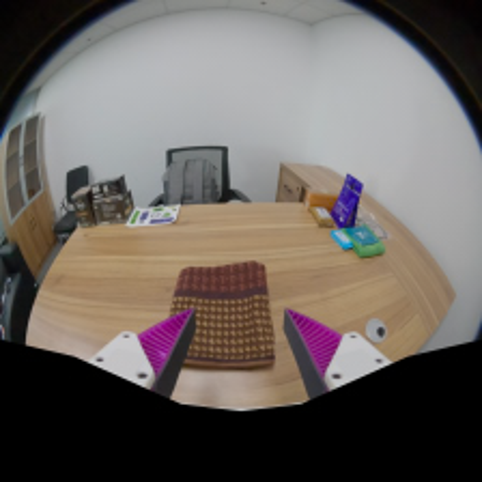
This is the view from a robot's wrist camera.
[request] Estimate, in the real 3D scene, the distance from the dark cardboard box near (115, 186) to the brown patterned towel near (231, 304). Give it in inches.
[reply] 21.5 inches
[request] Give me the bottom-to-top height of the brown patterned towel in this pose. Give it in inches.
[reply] 2.8 inches
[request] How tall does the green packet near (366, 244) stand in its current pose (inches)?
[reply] 1.3 inches
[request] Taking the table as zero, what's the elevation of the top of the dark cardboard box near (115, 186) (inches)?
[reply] 6.4 inches
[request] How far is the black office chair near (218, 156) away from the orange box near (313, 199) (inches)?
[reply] 28.9 inches
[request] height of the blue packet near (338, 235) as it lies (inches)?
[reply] 0.8 inches
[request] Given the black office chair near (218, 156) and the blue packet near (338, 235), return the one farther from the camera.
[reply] the black office chair
